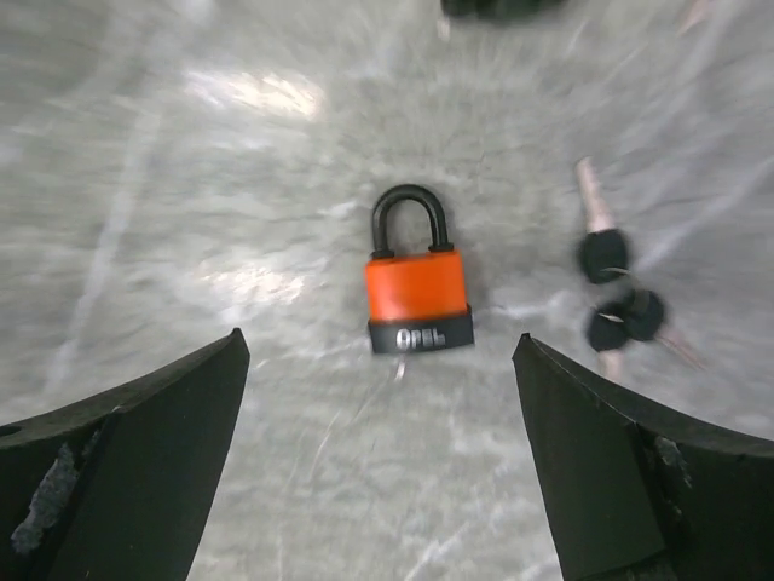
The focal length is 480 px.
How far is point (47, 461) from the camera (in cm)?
6.6
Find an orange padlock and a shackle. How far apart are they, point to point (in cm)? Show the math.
Orange padlock: pixel (417, 299), depth ≈ 20.1 cm
Shackle: pixel (404, 193), depth ≈ 20.1 cm
Gap in the image plane ≈ 4.5 cm
Depth gap = 20.1 − 20.1 = 0.0 cm
Total distance = √(gap in the image plane² + depth gap²) = √(4.5² + 0.0²) = 4.5 cm
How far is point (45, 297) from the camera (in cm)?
24.2
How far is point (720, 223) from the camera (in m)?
0.20
